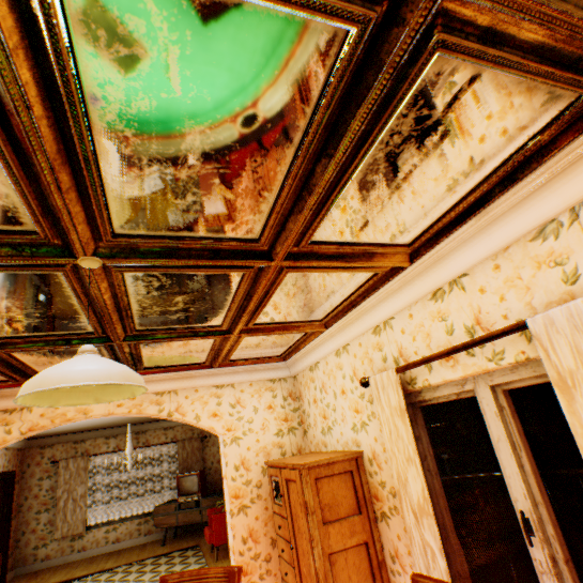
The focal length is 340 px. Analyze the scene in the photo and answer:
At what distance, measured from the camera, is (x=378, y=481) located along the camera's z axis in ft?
10.3

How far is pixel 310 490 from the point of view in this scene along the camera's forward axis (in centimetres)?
309

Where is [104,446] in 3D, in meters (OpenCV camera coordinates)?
(-5.50, 4.57, 9.71)

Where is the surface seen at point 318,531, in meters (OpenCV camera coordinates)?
(0.24, 2.16, 2.96)

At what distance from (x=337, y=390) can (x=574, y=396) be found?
2536mm

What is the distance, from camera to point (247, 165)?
4.51 feet

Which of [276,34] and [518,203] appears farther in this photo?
[518,203]

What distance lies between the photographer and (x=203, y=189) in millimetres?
1456

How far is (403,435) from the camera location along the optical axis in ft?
8.58

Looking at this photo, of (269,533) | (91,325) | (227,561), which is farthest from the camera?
(227,561)

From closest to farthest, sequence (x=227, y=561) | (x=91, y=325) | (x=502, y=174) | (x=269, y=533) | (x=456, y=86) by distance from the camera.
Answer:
1. (x=456, y=86)
2. (x=502, y=174)
3. (x=91, y=325)
4. (x=269, y=533)
5. (x=227, y=561)

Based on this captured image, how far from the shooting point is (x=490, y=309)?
6.85 ft

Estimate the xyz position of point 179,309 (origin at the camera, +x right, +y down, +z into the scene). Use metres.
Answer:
(-0.85, 0.14, 2.58)

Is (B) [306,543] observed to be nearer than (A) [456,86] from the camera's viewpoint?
No

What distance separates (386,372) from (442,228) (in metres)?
1.29

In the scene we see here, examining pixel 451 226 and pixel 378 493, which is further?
pixel 378 493

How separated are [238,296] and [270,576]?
374 cm

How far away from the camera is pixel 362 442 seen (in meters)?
3.40

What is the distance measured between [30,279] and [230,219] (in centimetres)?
117

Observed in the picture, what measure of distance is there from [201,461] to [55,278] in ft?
33.0

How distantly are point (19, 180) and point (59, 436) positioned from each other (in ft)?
35.8

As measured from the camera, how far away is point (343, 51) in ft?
3.36

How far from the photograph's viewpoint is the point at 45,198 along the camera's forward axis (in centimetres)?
133
